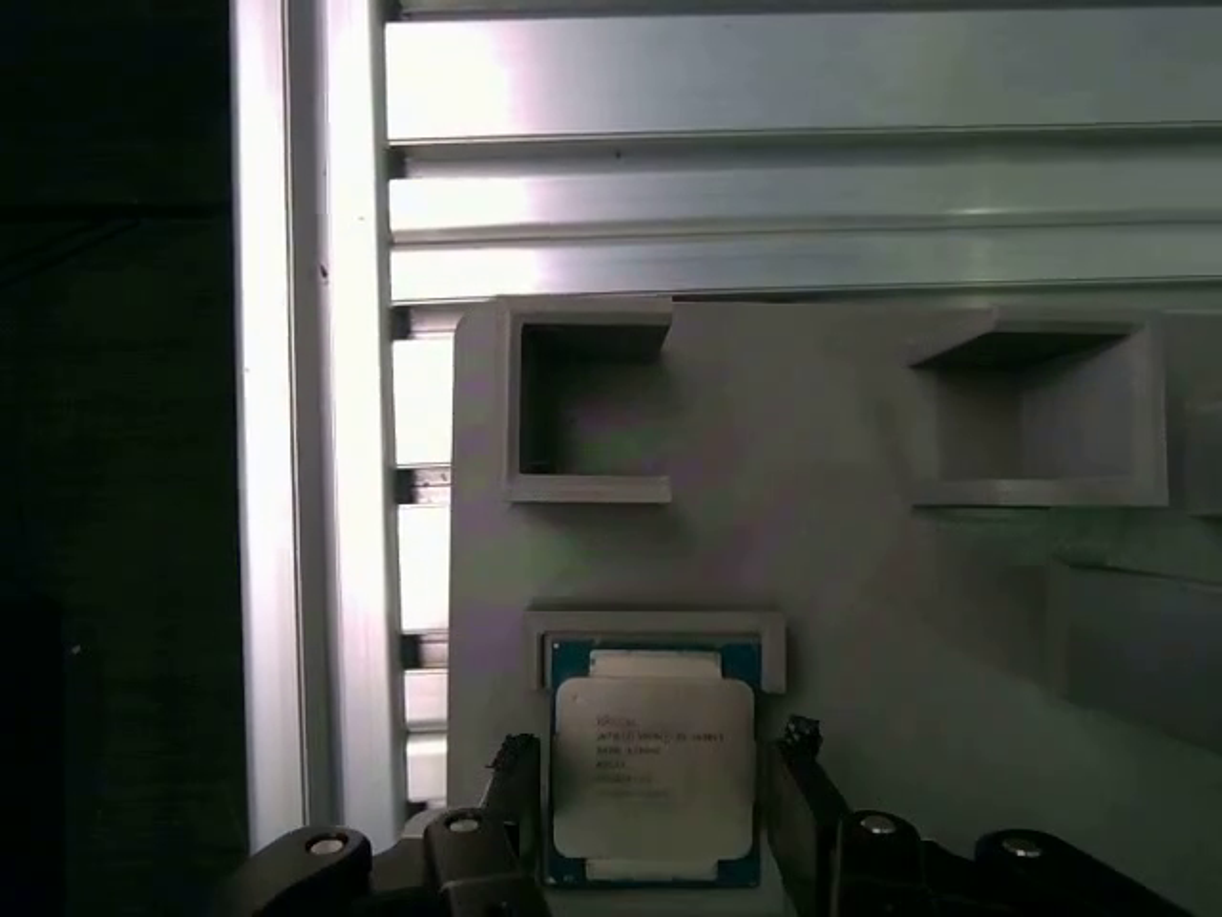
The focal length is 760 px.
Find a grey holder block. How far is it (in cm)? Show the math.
Location: (1051, 405)
Edge pixels: (932, 407), (1165, 407)
Apparent size = 1165 - 932 = 233 px
Real size ≈ 4.8 cm
Distance from the camera = focal length * real size / apparent size = 760 * 4.8 / 233 = 15.7 cm
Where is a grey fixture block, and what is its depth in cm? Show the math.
Location: (1135, 639)
Edge pixels: (1128, 720), (1146, 576)
Apparent size = sqrt((1146 - 1128)^2 + (720 - 576)^2) = 145 px
Real size ≈ 3.1 cm
Distance from the camera = focal length * real size / apparent size = 760 * 3.1 / 145 = 16.2 cm
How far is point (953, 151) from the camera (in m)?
0.190
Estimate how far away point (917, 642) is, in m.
0.178
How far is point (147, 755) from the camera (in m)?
0.995
